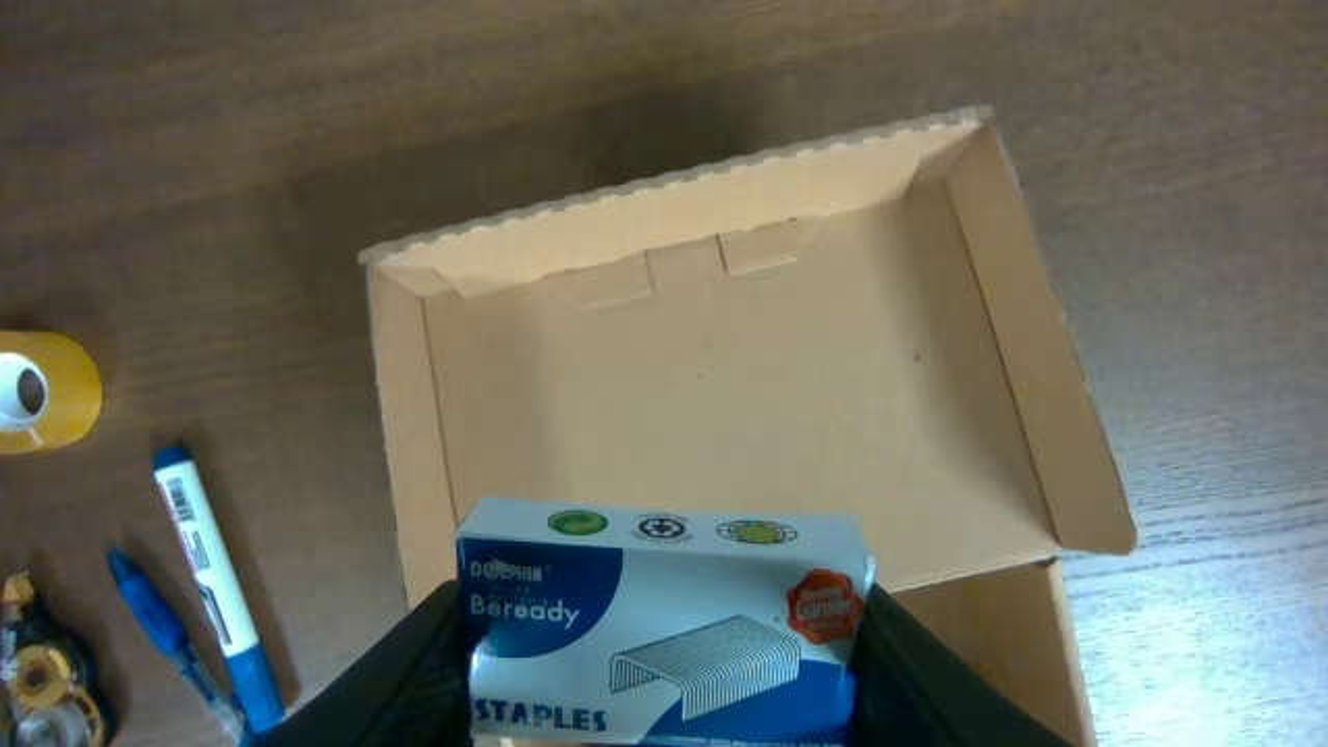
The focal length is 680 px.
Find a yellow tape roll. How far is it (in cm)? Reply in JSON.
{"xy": [48, 370], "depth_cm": 30.3}
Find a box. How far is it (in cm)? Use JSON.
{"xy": [660, 621], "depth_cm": 8.1}
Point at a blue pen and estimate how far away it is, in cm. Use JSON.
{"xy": [154, 613], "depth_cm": 31.7}
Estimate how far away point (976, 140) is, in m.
0.206
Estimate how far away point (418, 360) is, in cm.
22.5
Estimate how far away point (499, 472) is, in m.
0.229
